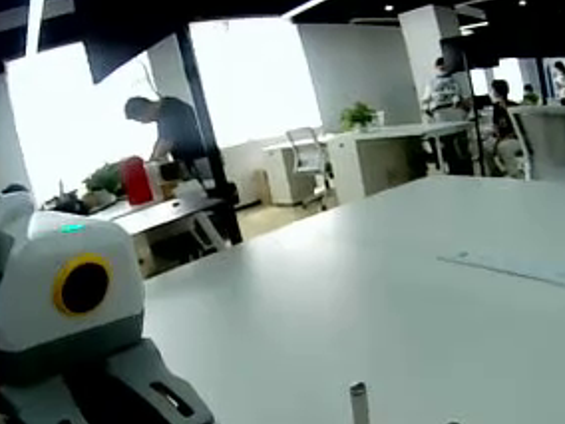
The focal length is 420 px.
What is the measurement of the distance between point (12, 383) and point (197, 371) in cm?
31.6

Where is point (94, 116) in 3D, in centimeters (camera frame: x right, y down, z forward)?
(-195.7, -107.8, 410.7)

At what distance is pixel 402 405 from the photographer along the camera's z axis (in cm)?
32.1

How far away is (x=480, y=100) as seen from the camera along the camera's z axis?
351.8cm

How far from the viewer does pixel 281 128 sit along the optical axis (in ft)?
17.020

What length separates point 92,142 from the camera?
4.107 m

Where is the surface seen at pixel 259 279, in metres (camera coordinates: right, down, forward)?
(-0.037, 0.111, 0.688)

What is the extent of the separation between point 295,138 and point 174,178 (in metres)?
1.972

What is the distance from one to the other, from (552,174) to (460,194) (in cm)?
99.6

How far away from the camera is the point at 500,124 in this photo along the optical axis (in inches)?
136.23

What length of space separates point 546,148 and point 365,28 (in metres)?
4.610

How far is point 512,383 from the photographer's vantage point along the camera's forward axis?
31.0 centimetres

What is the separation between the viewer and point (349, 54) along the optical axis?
5.495 m

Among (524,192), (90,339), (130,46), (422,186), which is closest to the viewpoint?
(90,339)

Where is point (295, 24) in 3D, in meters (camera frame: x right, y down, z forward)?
(0.208, -2.500, 5.231)

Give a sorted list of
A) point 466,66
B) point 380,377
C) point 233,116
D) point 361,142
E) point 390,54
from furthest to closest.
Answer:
point 390,54 → point 233,116 → point 361,142 → point 466,66 → point 380,377

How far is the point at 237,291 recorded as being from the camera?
65.9cm

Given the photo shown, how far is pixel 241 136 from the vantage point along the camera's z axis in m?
4.929

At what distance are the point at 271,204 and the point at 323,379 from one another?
460.2 centimetres

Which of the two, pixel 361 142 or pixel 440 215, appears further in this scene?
pixel 361 142

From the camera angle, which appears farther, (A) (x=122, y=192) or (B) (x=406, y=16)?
(B) (x=406, y=16)

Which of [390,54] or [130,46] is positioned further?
[390,54]

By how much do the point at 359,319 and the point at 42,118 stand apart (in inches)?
173.48
